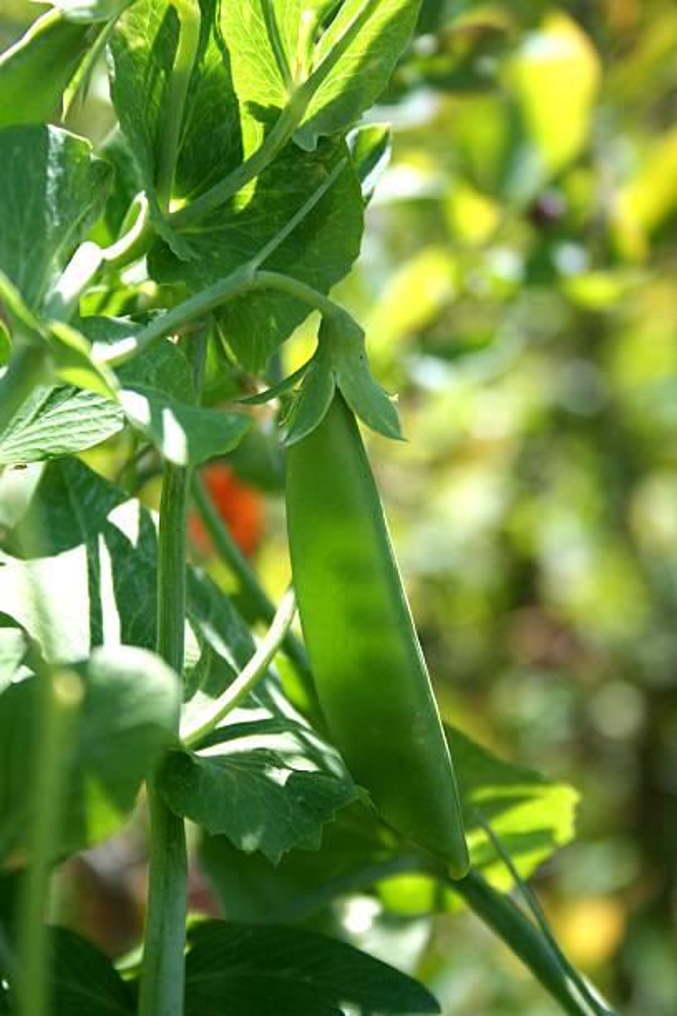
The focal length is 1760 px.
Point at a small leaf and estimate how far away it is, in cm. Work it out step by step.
Pixel: (292, 975)
Endpoints: (186, 965), (435, 1001)
Apparent span = √((435 - 186)² + (1001 - 965)²) = 252 px
True span ≈ 4.1 cm
Depth = focal length · true span / apparent span = 1760 · 4.1 / 252 = 28.6 cm
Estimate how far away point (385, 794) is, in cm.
26.9
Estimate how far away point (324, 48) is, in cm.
26.3
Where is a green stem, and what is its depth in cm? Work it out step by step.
Pixel: (158, 812)
Endpoints: (163, 1011), (198, 334)
Apparent span = √((198 - 163)² + (1011 - 334)²) = 678 px
True span ≈ 9.9 cm
Depth = focal length · true span / apparent span = 1760 · 9.9 / 678 = 25.7 cm
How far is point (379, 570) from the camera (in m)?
0.27
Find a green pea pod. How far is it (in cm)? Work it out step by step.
Pixel: (369, 641)
Endpoints: (312, 432), (455, 877)
Apparent span = √((455 - 312)² + (877 - 432)²) = 467 px
True span ≈ 7.1 cm
Depth = focal length · true span / apparent span = 1760 · 7.1 / 467 = 26.8 cm
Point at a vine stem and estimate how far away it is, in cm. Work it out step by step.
Pixel: (243, 571)
Endpoints: (191, 482), (304, 673)
Apparent span = √((304 - 191)² + (673 - 482)²) = 222 px
True span ≈ 4.4 cm
Depth = focal length · true span / apparent span = 1760 · 4.4 / 222 = 34.9 cm
